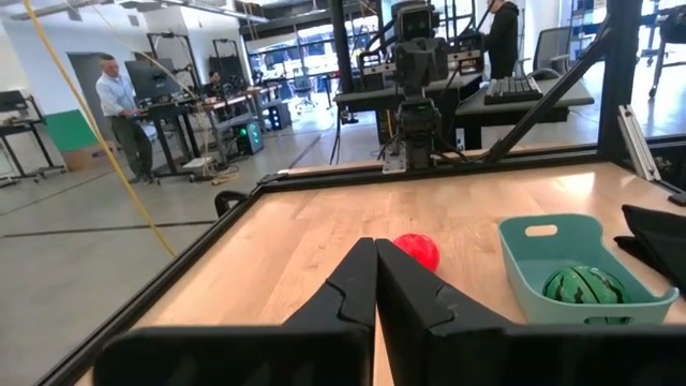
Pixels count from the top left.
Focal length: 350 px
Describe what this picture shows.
A black gripper reaches over a wooden table with a red ball and a teal bin holding a green striped ball, with people and desks in a large workspace behind.
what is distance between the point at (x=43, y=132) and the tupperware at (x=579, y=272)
About 6.94 metres apart.
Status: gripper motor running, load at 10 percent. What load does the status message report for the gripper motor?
10 percent
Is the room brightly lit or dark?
Brightly lit
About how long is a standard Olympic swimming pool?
An Olympic swimming pool is 50 metres long.
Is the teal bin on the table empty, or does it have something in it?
It has something in it
